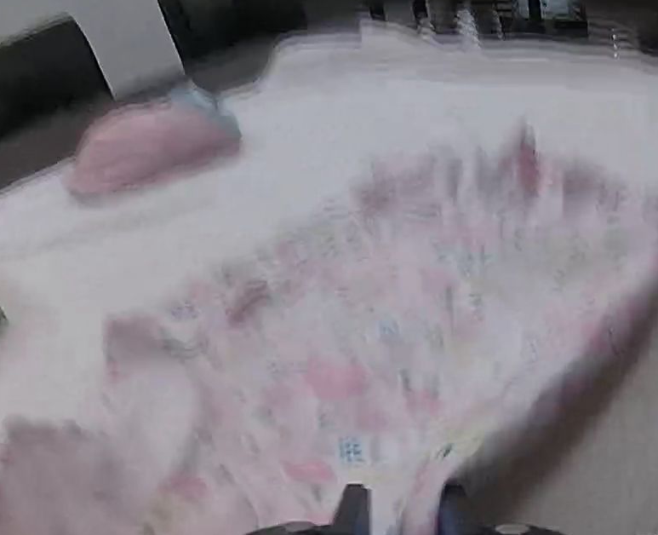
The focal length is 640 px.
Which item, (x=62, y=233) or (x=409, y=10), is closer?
(x=62, y=233)

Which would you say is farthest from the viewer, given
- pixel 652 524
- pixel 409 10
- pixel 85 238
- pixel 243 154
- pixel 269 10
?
pixel 269 10

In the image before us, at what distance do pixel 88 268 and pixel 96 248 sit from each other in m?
0.034

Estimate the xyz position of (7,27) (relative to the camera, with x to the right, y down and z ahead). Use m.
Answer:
(-1.377, -1.046, 2.332)

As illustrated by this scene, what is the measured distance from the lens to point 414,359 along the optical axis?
235mm

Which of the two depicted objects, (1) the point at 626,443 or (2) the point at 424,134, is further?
(2) the point at 424,134

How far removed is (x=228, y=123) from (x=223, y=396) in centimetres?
43.9

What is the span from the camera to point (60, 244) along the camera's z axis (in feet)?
1.622

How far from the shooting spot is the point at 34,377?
0.323 meters

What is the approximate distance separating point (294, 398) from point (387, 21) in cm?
90.9

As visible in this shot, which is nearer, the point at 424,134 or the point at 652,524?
the point at 652,524

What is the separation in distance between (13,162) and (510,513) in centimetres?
85.5

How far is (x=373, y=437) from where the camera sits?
0.210 meters

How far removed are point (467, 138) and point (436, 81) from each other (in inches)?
9.70

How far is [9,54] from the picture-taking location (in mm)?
1589

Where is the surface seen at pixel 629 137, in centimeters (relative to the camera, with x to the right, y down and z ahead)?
(26.2, -12.3, 51.7)

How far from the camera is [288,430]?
221mm

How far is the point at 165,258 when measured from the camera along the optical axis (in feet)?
1.403

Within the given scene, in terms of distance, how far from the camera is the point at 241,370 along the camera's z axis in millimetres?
258

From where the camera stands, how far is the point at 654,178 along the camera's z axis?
42.8 cm

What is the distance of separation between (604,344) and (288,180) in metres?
0.343

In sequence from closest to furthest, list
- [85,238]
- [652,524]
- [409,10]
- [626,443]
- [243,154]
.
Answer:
[652,524] < [626,443] < [85,238] < [243,154] < [409,10]

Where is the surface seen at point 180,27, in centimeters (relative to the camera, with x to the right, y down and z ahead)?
(-45.0, -71.4, 176.6)
